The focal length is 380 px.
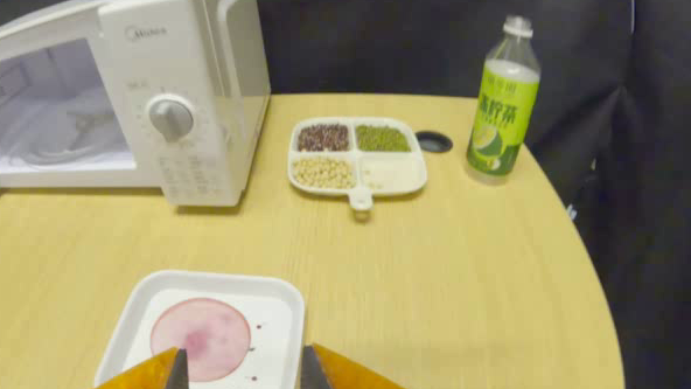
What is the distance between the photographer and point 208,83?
0.881ft

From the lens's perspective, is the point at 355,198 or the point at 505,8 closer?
the point at 355,198

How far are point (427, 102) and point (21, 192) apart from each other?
644mm

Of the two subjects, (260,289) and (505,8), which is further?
(505,8)

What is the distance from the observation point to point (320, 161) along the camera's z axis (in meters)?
0.424

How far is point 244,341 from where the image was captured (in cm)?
25.7

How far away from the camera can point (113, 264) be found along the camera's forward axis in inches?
12.08

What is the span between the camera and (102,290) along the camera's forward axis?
11.07 inches

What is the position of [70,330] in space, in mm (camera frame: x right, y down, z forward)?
(-231, 138, 241)

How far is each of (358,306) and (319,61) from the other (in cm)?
52.3

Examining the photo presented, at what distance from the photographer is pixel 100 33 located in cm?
23.7

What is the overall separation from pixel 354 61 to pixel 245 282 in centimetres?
52.0

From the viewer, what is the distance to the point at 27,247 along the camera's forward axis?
30.9cm

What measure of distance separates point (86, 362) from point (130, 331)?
5.2 cm

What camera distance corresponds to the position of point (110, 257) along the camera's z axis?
0.313m

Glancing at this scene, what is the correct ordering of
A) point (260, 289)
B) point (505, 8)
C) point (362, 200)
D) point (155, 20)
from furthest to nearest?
point (505, 8), point (362, 200), point (260, 289), point (155, 20)

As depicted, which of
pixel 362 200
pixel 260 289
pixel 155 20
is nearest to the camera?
pixel 155 20

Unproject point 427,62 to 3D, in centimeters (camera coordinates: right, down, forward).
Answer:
(16.8, -27.2, 65.3)

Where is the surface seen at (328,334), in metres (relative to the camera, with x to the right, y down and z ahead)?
(-0.008, 0.121, 0.270)

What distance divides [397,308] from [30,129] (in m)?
0.582

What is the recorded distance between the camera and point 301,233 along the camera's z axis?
0.355m

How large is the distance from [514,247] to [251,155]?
12.06 inches

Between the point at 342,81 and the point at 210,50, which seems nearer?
the point at 210,50
